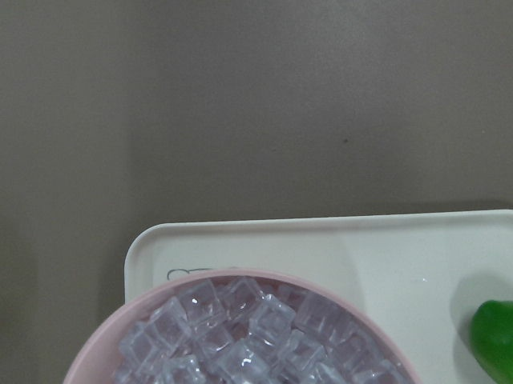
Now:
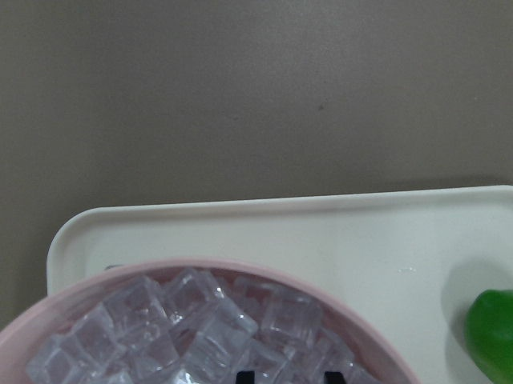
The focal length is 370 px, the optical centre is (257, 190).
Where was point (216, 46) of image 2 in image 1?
[258, 90]
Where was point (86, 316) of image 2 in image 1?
[160, 309]
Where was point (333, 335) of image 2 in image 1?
[350, 332]
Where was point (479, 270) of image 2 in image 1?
[485, 283]
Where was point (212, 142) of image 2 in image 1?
[254, 169]
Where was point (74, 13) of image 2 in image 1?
[144, 65]
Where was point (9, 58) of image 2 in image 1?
[94, 102]
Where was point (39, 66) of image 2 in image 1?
[117, 109]
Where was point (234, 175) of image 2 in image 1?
[272, 197]
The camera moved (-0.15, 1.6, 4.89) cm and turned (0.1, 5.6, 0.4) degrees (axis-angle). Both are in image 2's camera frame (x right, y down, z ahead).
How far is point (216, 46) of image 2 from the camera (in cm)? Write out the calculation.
Same point in image 1: (258, 90)
Lens distortion: small
Corrected for the turn = (258, 90) rotated by (-0.1, -5.6, -0.4) degrees = (221, 90)
Parallax in y = 90 − 46 = 44 px
Pixels from centre = 90 − 190 = -100 px
Depth = (focal length × move down − pixels from centre × move ahead) / parallax = (370 × 1.6 − (-100) × 4.89) / 44 = (592 − (-489)) / 44 = 1081 / 44 = 24.6 cm
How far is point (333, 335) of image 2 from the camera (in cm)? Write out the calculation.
Same point in image 1: (350, 332)
Lens distortion: small
Corrected for the turn = (350, 332) rotated by (-0.1, -5.6, -0.4) degrees = (313, 329)
Parallax in x = 313 − 333 = -20 px
Pixels from centre = 313 − 257 = 56 px
Depth = (focal length × move right − pixels from centre × move ahead) / parallax = (370 × (-0.15) − 56 × 4.89) / (-20) = (-55.5 − 273.84) / (-20) = -329.34 / (-20) = 16.5 cm
